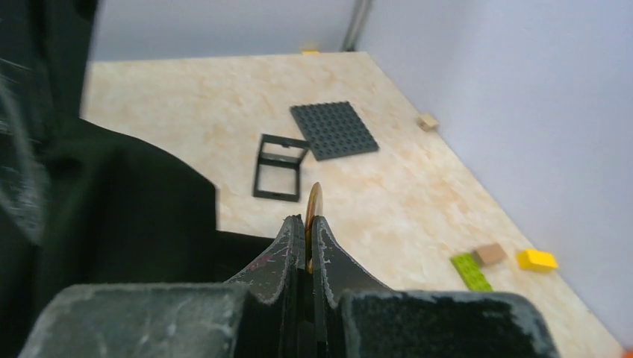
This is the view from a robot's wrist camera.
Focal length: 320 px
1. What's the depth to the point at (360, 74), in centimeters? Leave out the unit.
74.2
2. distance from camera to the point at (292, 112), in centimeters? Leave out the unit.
58.9
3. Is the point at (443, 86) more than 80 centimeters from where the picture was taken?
no
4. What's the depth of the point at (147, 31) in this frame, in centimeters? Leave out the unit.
60.3
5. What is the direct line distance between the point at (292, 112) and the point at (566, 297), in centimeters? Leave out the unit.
54.1
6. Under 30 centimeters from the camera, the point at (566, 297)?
no
